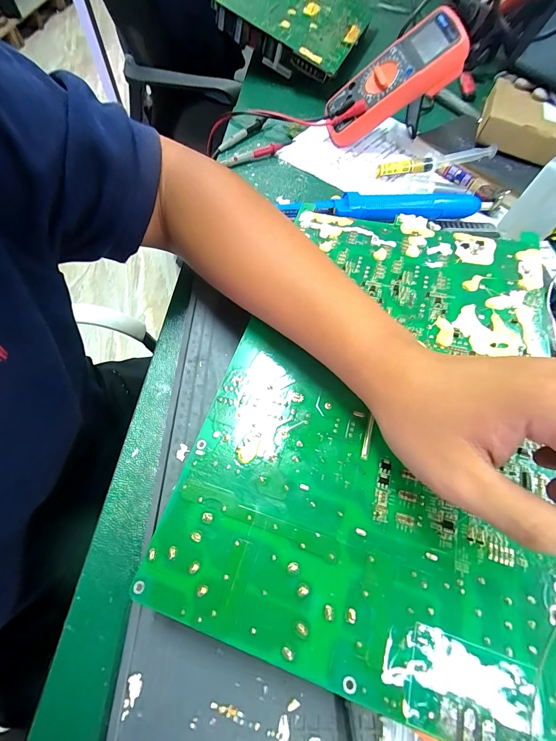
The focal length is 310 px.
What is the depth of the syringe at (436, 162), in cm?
41.1
